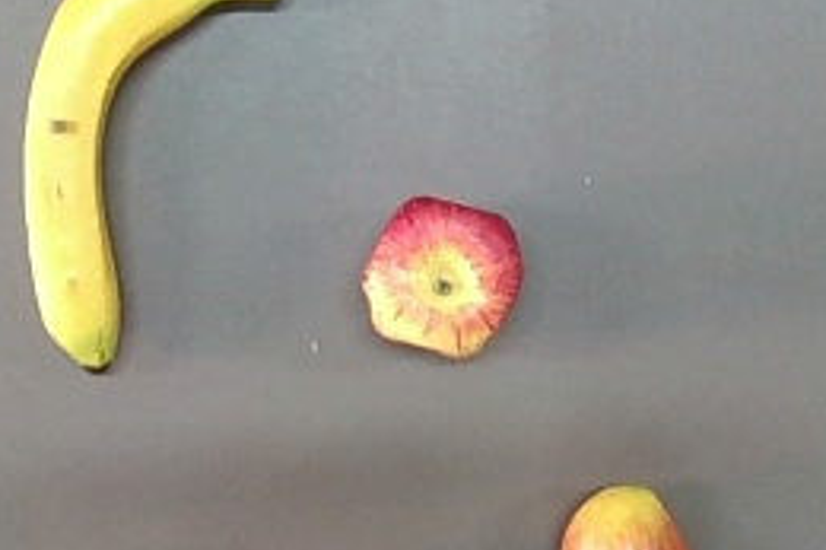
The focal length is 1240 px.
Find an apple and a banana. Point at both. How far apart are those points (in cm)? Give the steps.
Apple: pixel (443, 275), depth ≈ 49.8 cm
Banana: pixel (84, 138), depth ≈ 51.3 cm
Gap across the image ≈ 16.1 cm
Depth gap = 51.3 - 49.8 = 1.5 cm
Straight-line distance = √(gap across the image² + depth gap²) = √(16.1² + 1.5²) = 16.2 cm
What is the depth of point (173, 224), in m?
0.553
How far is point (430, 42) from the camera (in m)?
0.537
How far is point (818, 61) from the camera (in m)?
0.540
